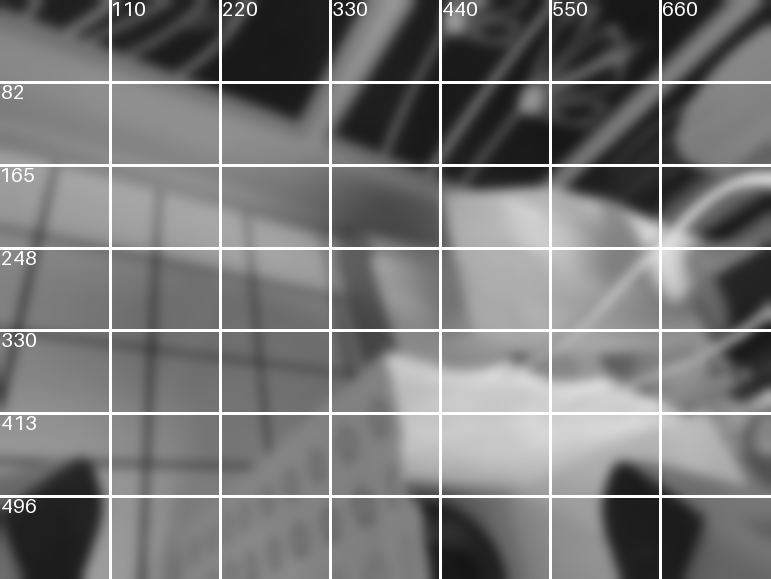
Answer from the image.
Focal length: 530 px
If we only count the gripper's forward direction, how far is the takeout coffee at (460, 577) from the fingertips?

0.139 m

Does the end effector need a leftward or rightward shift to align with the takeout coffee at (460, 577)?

right

